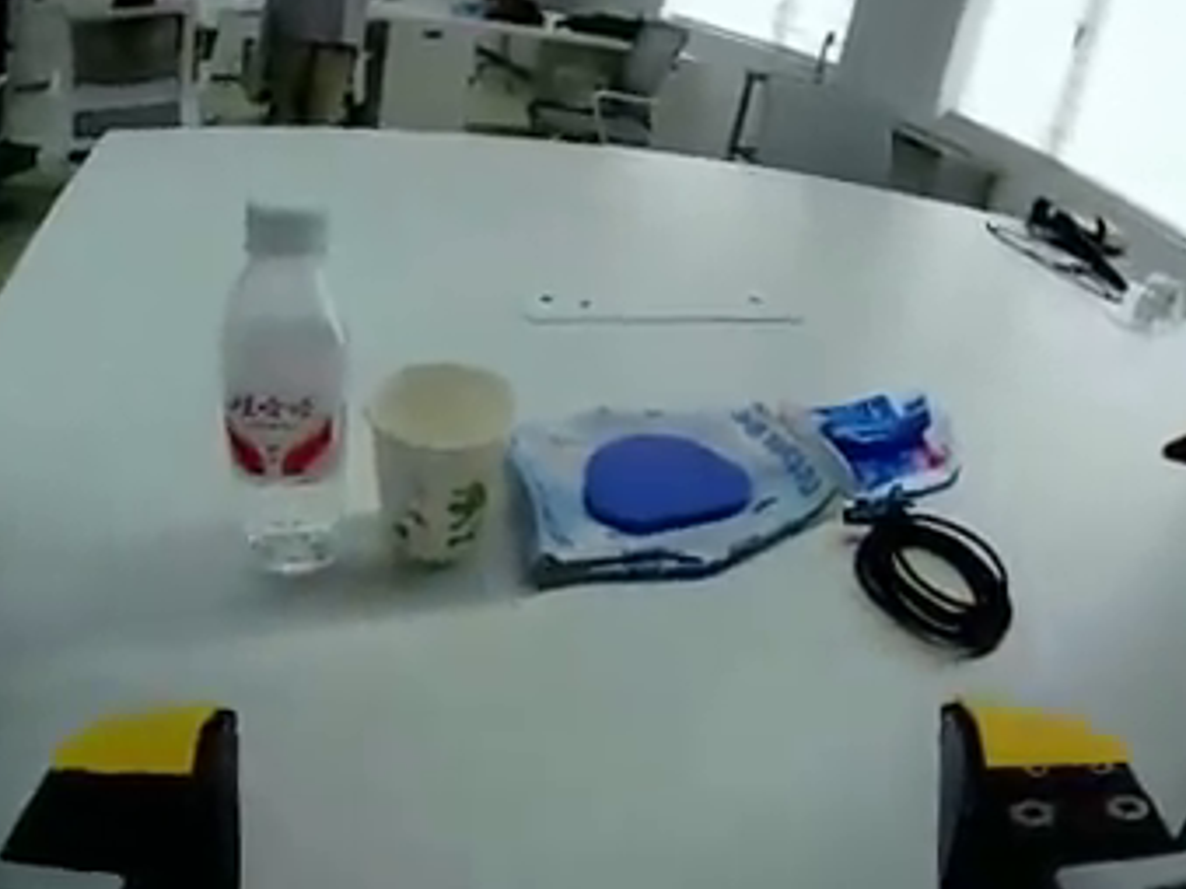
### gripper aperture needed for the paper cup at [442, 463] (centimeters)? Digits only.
5.7

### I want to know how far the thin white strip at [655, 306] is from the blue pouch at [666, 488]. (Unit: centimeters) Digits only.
28.1

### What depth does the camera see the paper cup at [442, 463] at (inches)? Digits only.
12.0

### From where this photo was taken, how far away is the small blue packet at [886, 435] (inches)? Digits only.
20.2

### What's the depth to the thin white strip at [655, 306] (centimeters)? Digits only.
66.9

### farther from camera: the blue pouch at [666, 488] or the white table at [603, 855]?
blue pouch

